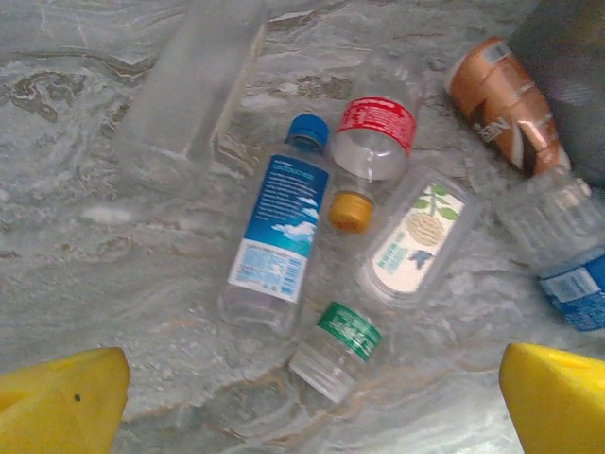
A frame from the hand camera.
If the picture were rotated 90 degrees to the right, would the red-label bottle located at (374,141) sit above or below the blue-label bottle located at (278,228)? Below.
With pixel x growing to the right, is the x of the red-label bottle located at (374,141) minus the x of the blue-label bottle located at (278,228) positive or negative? Positive.
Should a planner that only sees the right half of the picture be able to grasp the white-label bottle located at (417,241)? Yes.
